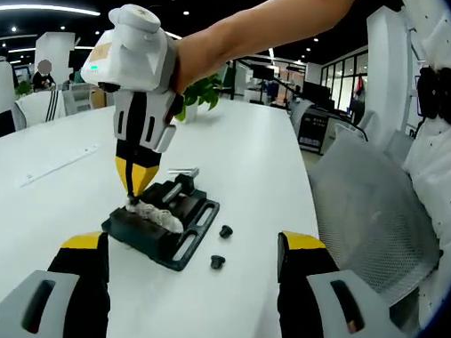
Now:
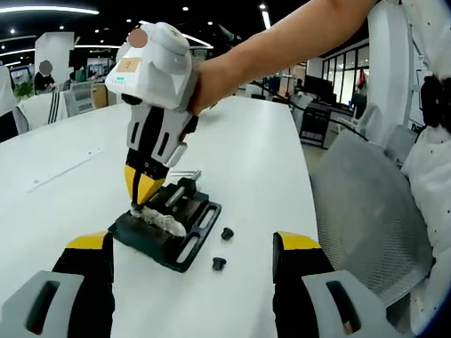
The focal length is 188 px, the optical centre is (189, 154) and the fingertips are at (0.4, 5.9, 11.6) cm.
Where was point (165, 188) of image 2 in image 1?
[161, 184]
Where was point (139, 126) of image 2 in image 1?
[124, 115]
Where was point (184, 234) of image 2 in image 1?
[181, 230]
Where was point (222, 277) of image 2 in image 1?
[221, 276]
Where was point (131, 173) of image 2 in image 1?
[122, 164]
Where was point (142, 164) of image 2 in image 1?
[132, 152]
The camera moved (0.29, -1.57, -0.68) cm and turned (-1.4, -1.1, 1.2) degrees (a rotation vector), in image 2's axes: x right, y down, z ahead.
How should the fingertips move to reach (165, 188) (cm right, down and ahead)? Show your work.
Same point in image 1: (161, 184)
Lens distortion: small
Corrected for the turn = (161, 184) rotated by (1.4, 1.1, -1.2) degrees = (165, 180)
Disparity in y = 180 - 188 = -8 px, too small to triangulate
Estimated depth ≈ 34.8 cm
Right of the camera ≈ -4.6 cm
Down from the camera ≈ 6.3 cm
Offset = (right, down, depth) - fingertips = (-4.6, 6.3, 34.8) - (0.4, 5.9, 11.6) = (-5.0, 0.4, 23.2) cm
Between the fingers? no
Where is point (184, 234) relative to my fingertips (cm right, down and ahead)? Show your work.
Same point in image 1: (181, 230)
Lens distortion: small
Corrected for the turn = (181, 230) rotated by (1.4, 1.1, -1.2) degrees = (186, 225)
Disparity in y = 225 - 234 = -9 px, too small to triangulate
Estimated depth ≈ 23.5 cm
Right of the camera ≈ -0.7 cm
Down from the camera ≈ 10.6 cm
Offset = (right, down, depth) - fingertips = (-0.7, 10.6, 23.5) - (0.4, 5.9, 11.6) = (-1.1, 4.7, 11.9) cm
Between the fingers? no
